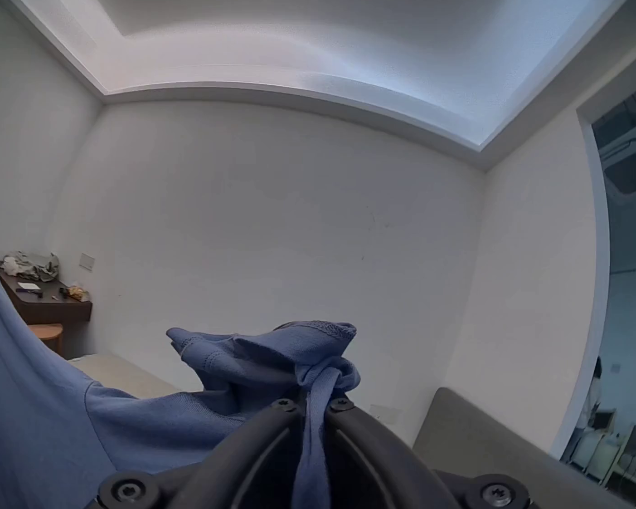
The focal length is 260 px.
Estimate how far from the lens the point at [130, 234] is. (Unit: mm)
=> It's about 1391 mm away.
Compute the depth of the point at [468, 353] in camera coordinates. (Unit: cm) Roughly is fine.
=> Somewhere near 111 cm.
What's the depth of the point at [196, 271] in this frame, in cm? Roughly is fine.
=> Looks like 134 cm.
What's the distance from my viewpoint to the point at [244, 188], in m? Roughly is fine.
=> Roughly 1.43 m from the viewpoint.
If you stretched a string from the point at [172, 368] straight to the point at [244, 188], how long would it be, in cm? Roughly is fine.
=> ~113 cm
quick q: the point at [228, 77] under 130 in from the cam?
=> yes
